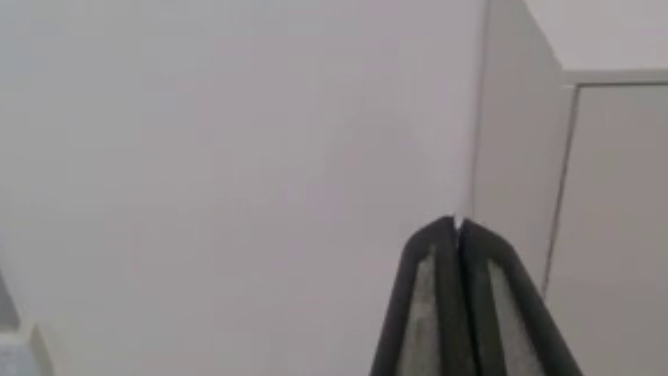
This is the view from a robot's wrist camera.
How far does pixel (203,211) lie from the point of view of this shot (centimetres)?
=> 85.3
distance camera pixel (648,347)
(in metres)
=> 0.594
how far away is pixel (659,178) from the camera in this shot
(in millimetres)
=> 499
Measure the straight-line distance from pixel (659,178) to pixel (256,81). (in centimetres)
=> 40.9
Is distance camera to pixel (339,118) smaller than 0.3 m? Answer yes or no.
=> No.
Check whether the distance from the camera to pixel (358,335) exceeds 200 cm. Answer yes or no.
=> No.
